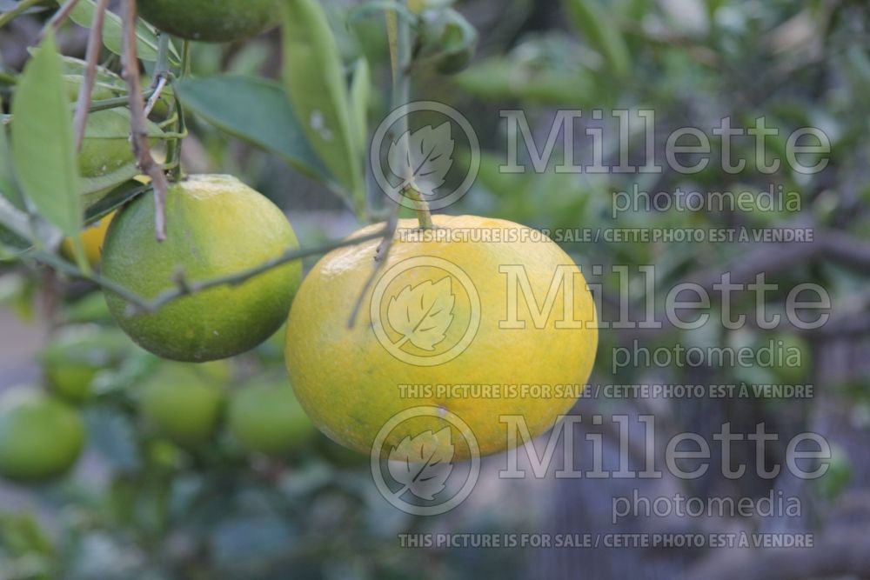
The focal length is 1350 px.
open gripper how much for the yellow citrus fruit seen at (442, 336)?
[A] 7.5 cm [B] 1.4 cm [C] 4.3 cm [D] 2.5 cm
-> [A] 7.5 cm
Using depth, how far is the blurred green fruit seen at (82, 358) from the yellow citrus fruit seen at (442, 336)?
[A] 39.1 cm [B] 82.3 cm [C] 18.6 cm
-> [A] 39.1 cm
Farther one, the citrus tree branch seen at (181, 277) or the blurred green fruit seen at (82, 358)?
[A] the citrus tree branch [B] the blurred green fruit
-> [B] the blurred green fruit
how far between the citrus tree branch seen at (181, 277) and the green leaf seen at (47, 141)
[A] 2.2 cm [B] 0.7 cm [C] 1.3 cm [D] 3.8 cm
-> [D] 3.8 cm
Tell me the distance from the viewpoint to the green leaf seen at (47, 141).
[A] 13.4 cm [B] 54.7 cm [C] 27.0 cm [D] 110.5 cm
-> [C] 27.0 cm
